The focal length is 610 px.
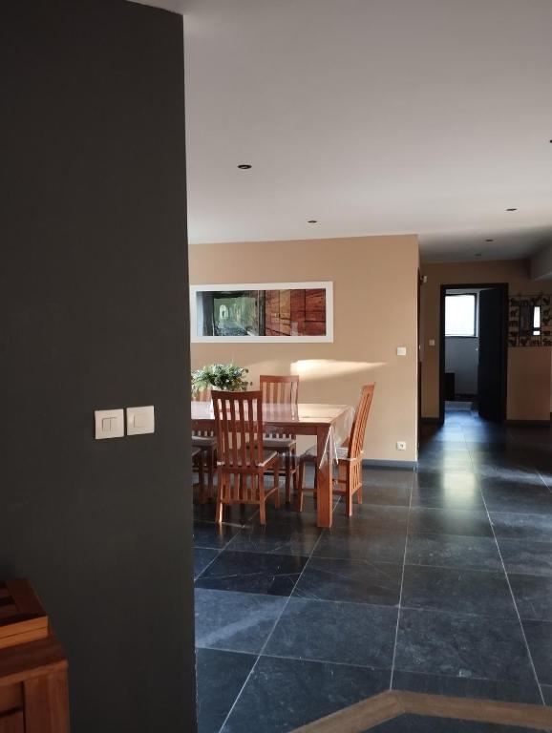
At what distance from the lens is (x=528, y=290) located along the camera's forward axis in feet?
29.6

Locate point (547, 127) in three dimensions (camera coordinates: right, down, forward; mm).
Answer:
(1364, -1201, 3074)

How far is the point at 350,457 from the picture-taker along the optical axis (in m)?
4.82

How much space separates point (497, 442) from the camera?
306 inches

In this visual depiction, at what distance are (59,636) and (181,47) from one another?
6.17 ft

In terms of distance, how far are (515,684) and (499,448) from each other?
206 inches

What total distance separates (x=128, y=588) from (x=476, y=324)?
37.7 ft

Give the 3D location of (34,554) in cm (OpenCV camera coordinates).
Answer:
(-69, 54, 175)

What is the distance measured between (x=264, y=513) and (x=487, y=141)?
9.54 ft

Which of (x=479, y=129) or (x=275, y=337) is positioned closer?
(x=479, y=129)

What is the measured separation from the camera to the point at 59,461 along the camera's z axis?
178cm

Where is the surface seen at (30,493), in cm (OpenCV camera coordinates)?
(-70, 36, 174)

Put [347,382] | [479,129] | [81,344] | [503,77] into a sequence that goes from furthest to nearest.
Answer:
[347,382] > [479,129] > [503,77] > [81,344]

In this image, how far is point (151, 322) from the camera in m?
1.96

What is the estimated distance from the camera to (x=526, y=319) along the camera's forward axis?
9062mm

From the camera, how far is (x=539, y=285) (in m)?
8.96

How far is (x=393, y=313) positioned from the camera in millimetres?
6336

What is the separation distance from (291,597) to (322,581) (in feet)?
0.91

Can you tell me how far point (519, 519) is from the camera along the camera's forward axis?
463 cm

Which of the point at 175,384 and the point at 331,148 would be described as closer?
the point at 175,384

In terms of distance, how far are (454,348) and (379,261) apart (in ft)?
21.8

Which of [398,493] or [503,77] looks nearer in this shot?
[503,77]

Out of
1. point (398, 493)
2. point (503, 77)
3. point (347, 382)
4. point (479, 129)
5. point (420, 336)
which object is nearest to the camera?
point (503, 77)
